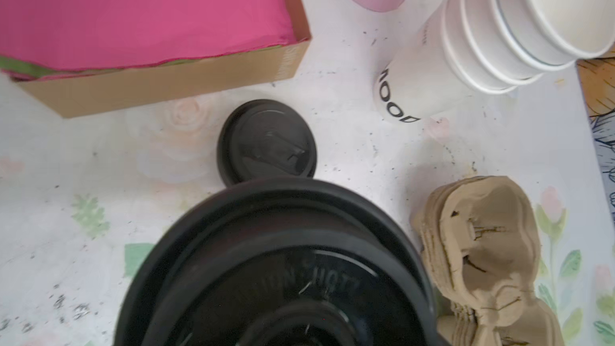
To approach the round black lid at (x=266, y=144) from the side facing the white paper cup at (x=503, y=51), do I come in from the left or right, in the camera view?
right
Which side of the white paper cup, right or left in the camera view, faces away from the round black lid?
right
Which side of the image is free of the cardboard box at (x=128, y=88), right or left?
right
